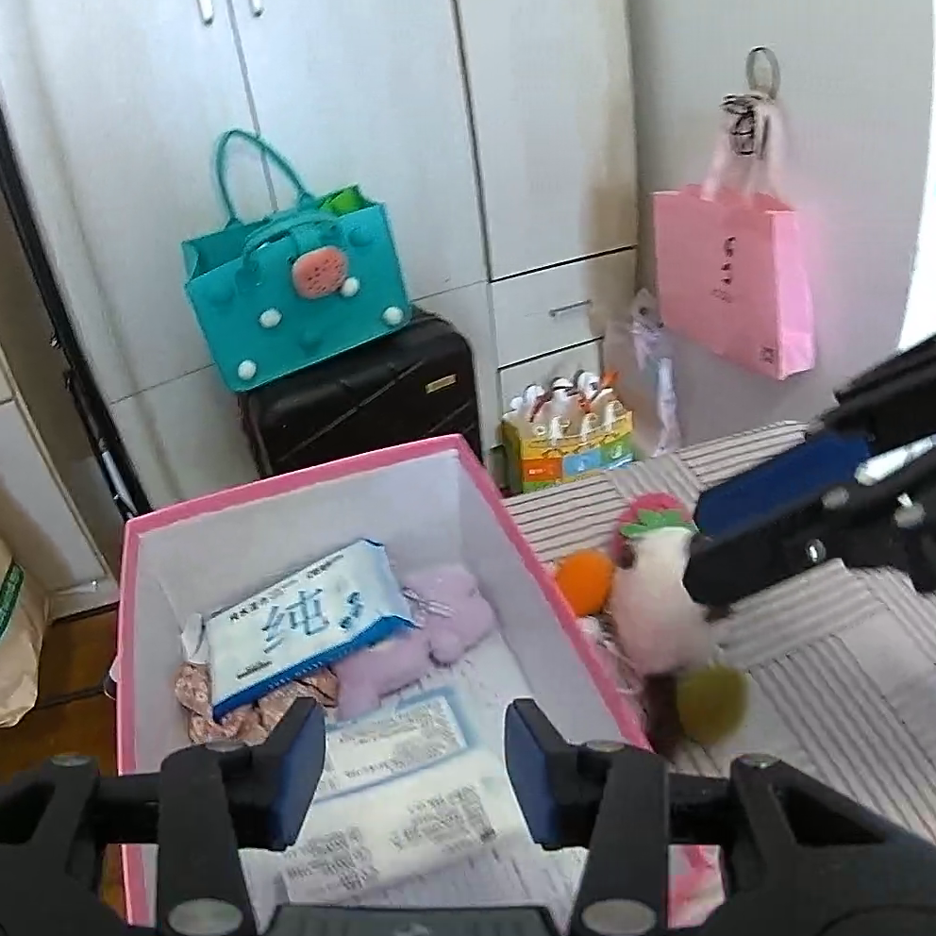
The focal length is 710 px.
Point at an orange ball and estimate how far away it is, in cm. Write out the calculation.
Position in the image: (584, 574)
Endpoints: (576, 552), (600, 612)
Size in pixels = sqrt((600 - 576)**2 + (612 - 552)**2) = 65 px
True size ~ 4.0 cm
Depth = focal length * true size / size in pixels = 710 * 4.0 / 65 = 43.7 cm
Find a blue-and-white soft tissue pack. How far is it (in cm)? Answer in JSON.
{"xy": [301, 630], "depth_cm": 40.2}
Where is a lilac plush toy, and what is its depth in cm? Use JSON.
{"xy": [433, 630], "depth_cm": 41.0}
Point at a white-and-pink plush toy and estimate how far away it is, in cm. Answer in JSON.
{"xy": [650, 593], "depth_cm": 37.9}
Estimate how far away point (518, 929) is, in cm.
5.7
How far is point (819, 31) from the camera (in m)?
0.64
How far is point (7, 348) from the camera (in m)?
1.07
